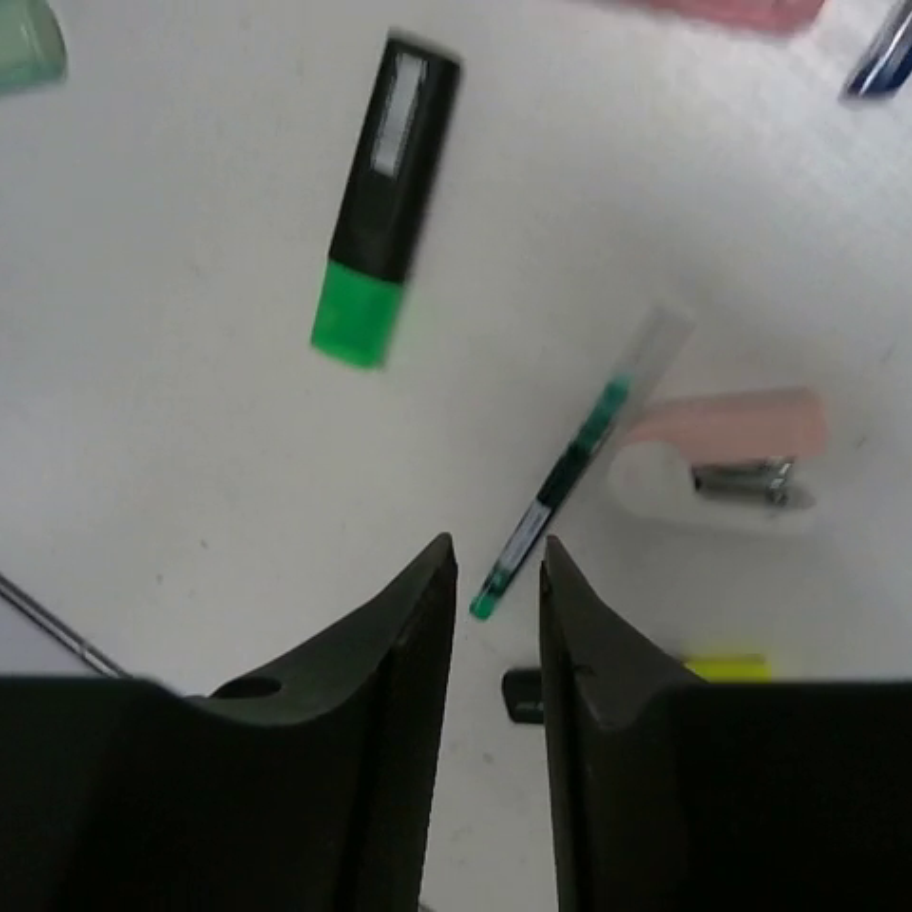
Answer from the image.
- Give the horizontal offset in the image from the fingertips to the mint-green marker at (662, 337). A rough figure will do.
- right by 49 mm
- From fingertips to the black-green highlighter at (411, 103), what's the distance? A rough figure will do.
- about 152 mm
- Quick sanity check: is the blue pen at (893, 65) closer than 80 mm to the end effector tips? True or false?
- false
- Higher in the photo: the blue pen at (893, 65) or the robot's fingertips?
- the blue pen at (893, 65)
